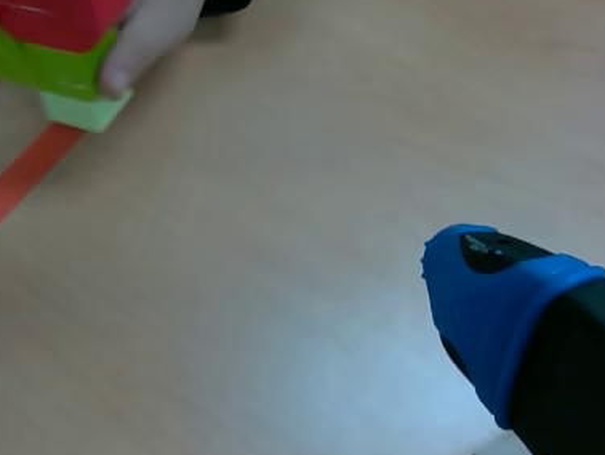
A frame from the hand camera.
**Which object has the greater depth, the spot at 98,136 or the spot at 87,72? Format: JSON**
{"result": "spot at 98,136"}

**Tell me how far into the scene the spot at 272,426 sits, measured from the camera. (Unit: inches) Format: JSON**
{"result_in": 11.4}

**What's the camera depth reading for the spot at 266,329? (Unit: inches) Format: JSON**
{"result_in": 12.3}

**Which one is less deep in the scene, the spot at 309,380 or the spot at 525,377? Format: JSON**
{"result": "spot at 525,377"}

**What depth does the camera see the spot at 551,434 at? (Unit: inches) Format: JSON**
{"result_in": 3.5}

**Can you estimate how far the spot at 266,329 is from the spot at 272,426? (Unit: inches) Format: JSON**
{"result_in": 1.9}

